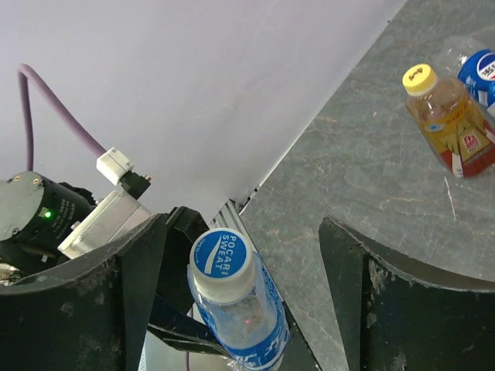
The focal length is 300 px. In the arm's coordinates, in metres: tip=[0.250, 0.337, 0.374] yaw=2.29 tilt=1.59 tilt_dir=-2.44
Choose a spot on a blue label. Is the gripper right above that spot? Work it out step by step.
Blue label: at (220, 250)
Spot straight below the gripper: (474, 345)
Gap right in the image ≈ -0.009 m
Gap up in the image ≈ -0.015 m, ignoring height (the point only appears above the landing spot because of the viewpoint)
Image right, in the arm's axes = (cos(yaw), sin(yaw)) = (cos(2.29), sin(2.29)) = (-0.659, 0.752)
Image up, in the arm's axes = (-sin(yaw), cos(yaw)) = (-0.752, -0.659)
Move = gap right · image right + gap up · image up = -0.009 · (-0.659, 0.752) + (-0.015) · (-0.752, -0.659) = (0.017, 0.003) m
Goal = tip + move = (0.250, 0.337) + (0.017, 0.003) = (0.267, 0.340) m
Length of the move = √(0.017² + 0.003²) = 0.017 m
Lined up (within 0.02 m)? 0.017 < 0.02, so yes
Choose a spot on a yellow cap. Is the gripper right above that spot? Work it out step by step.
Yellow cap: at (420, 79)
Spot straight below the gripper: (474, 345)
Gap right in the image ≈ 0.101 m, ignoring height (the point only appears left of the landing spot because of the viewpoint)
Gap up in the image ≈ 0.209 m
Image right, in the arm's axes = (cos(yaw), sin(yaw)) = (cos(2.29), sin(2.29)) = (-0.659, 0.752)
Image up, in the arm's axes = (-sin(yaw), cos(yaw)) = (-0.752, -0.659)
Move = gap right · image right + gap up · image up = 0.101 · (-0.659, 0.752) + 0.209 · (-0.752, -0.659) = (-0.224, -0.062) m
Goal = tip + move = (0.250, 0.337) + (-0.224, -0.062) = (0.026, 0.275) m
Length of the move = √((-0.224)² + (-0.062)²) = 0.232 m
Lined up (within 0.02 m)? 0.232 ≥ 0.02, so no
